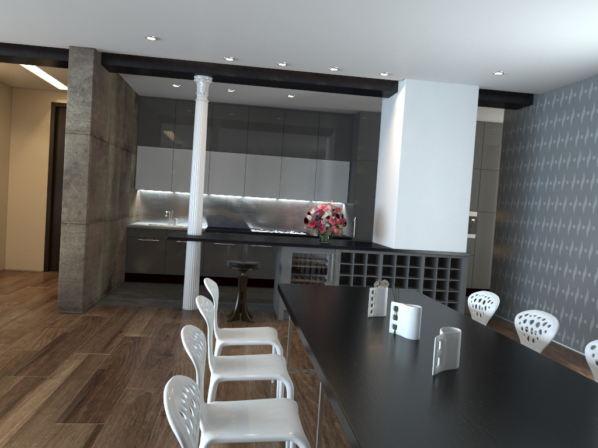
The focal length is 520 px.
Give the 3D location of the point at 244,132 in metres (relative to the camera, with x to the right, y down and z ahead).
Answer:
(-0.91, -1.54, 8.67)

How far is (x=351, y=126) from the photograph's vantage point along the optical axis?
8893 millimetres

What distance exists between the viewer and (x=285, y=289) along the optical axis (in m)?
4.12

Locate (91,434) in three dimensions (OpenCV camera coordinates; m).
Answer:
(-1.21, 1.23, 3.02)

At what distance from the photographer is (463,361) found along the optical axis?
7.97 feet

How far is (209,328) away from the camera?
2.84m

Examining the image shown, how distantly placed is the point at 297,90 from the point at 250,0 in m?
3.19

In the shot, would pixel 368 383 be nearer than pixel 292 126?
Yes

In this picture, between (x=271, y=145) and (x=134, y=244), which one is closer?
(x=134, y=244)

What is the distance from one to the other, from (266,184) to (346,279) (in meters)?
2.80

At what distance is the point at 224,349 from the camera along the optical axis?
16.0 feet

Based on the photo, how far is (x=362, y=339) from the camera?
2.70 metres

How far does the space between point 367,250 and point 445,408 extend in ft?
14.6

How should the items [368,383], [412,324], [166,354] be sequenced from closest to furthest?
[368,383] < [412,324] < [166,354]

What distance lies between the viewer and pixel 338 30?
4672 mm

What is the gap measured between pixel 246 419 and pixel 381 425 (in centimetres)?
87

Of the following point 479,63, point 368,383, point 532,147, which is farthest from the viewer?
point 532,147

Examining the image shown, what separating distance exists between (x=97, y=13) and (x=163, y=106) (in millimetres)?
3879

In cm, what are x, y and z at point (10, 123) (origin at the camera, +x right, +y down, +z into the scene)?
(-470, -163, 844)

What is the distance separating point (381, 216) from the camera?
273 inches

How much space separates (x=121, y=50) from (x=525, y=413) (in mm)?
5508

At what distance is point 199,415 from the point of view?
66.6 inches

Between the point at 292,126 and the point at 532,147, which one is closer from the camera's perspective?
the point at 532,147
